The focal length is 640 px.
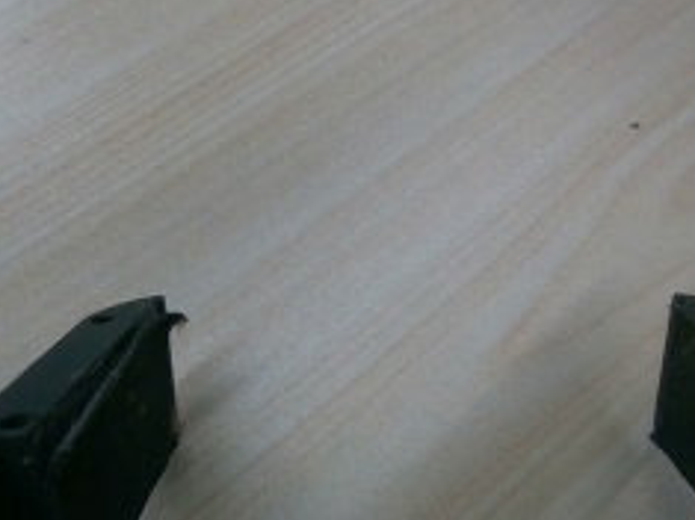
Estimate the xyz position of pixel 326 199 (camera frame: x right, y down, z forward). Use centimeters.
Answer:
(-0.4, -1.2, 13.0)

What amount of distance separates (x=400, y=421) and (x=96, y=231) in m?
0.069

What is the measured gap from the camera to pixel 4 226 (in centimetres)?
12.7

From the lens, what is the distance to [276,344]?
0.117 metres

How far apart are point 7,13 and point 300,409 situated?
0.114 m

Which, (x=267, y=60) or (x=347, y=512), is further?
(x=267, y=60)

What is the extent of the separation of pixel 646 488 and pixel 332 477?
2.11 inches

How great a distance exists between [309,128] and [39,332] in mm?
66

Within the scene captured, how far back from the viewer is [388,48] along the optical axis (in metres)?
0.147

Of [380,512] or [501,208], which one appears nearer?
[380,512]

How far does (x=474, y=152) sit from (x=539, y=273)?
0.030m

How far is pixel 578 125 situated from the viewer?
5.45 inches

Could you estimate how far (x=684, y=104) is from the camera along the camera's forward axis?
0.141 metres

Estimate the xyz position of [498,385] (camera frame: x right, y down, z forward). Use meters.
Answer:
(0.027, 0.023, 0.114)

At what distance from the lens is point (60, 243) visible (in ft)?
0.412

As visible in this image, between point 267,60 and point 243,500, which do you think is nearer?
point 243,500

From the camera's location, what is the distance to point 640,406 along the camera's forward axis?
0.369 feet

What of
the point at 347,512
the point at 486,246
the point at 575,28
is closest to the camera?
the point at 347,512

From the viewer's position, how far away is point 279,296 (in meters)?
0.121

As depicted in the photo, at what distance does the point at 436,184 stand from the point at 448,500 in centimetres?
6.2

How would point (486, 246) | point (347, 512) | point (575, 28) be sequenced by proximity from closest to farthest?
point (347, 512) < point (486, 246) < point (575, 28)

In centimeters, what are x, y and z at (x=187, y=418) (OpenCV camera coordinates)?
(-2.8, 2.8, 11.2)

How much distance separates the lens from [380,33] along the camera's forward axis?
149 millimetres
